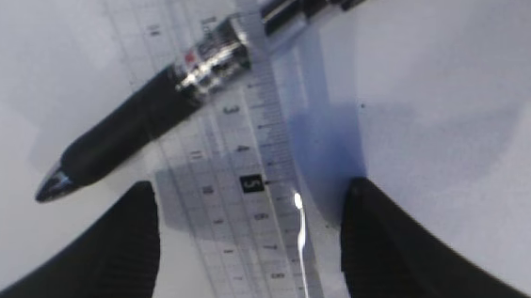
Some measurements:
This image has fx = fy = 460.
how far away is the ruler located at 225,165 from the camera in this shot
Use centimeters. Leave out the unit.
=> 11
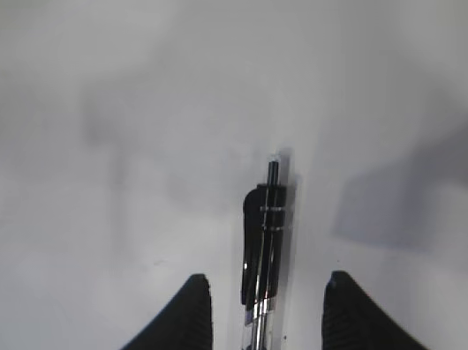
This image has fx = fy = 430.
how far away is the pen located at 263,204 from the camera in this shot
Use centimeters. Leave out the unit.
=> 16
